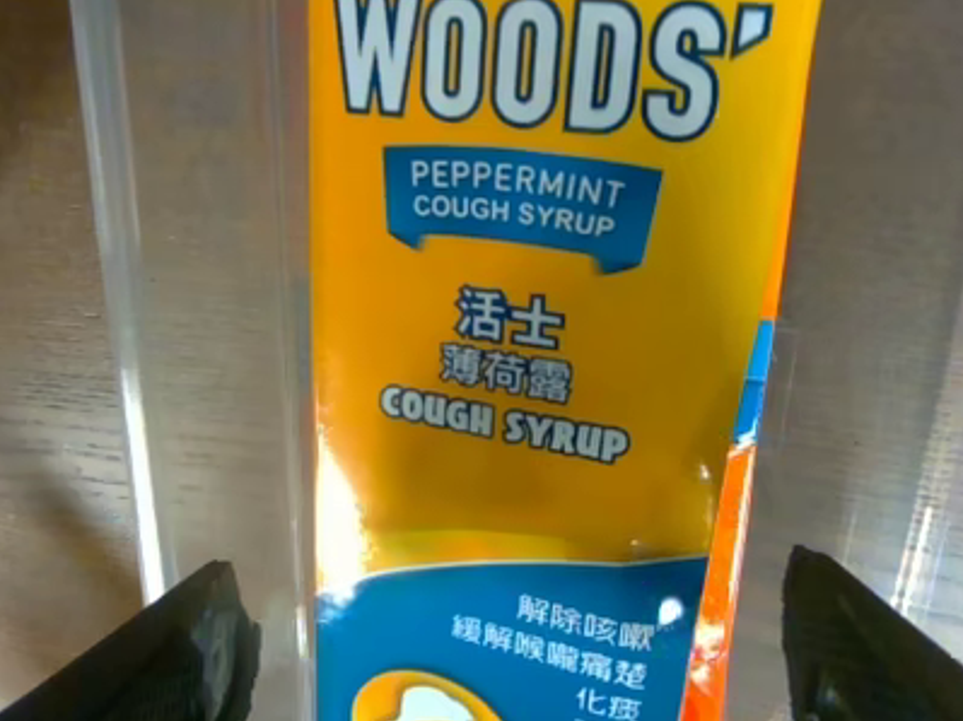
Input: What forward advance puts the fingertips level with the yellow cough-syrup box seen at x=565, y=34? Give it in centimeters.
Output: 1.7 cm
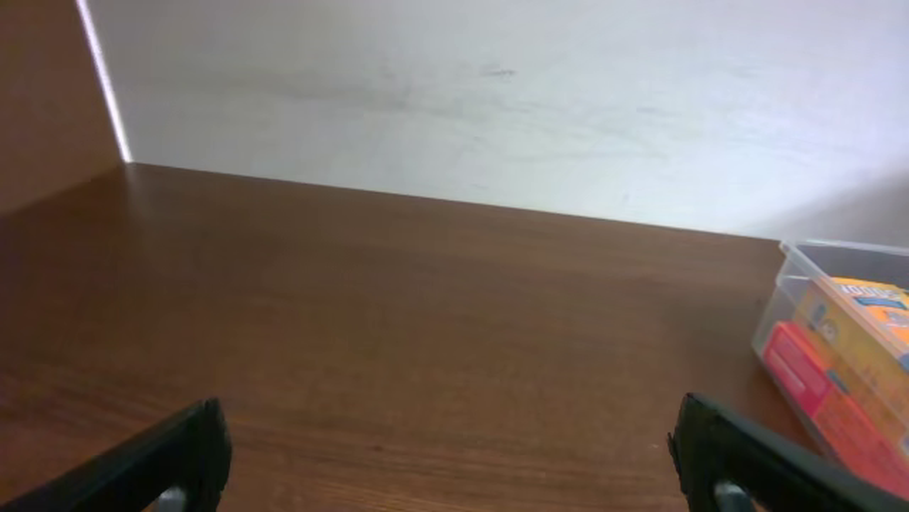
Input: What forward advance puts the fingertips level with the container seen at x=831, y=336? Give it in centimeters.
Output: 19.5 cm
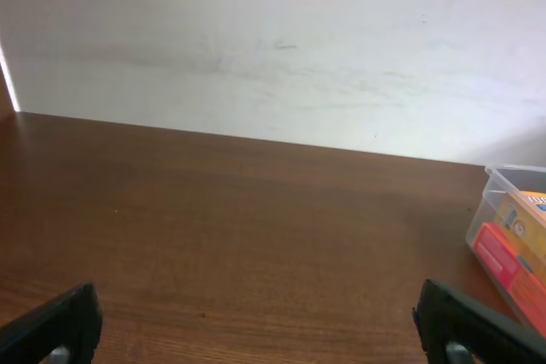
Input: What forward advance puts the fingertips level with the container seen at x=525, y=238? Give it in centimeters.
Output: 19.5 cm
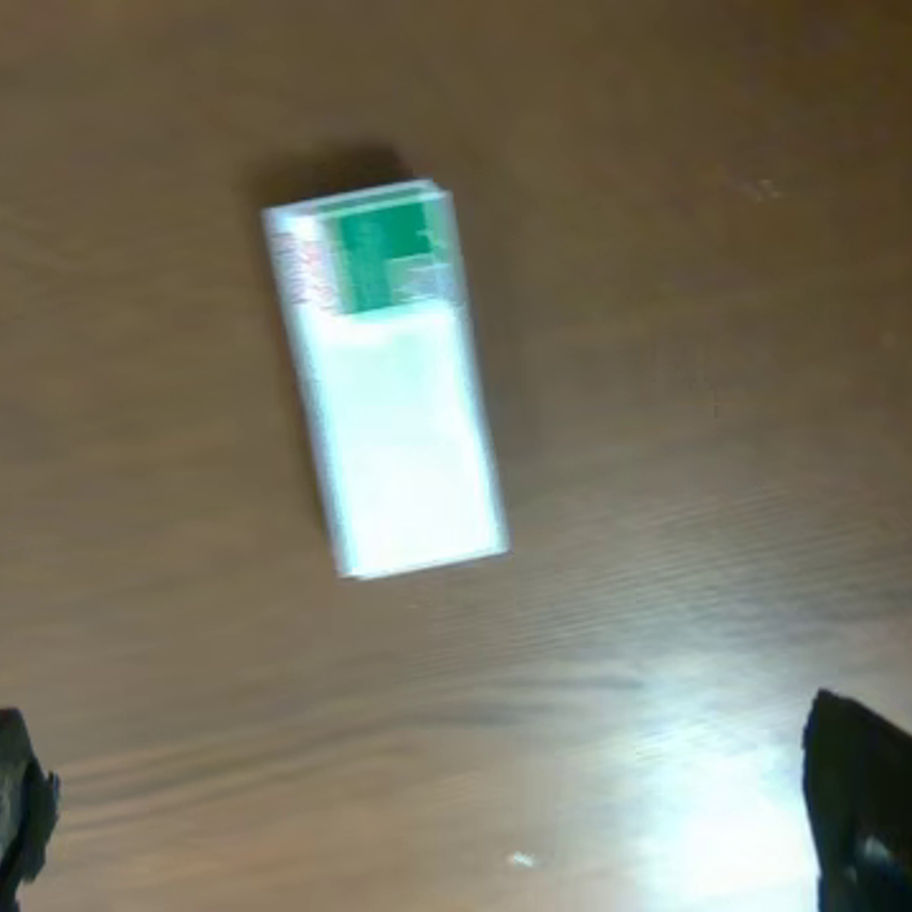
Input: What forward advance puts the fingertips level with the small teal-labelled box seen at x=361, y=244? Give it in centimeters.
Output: 18.8 cm
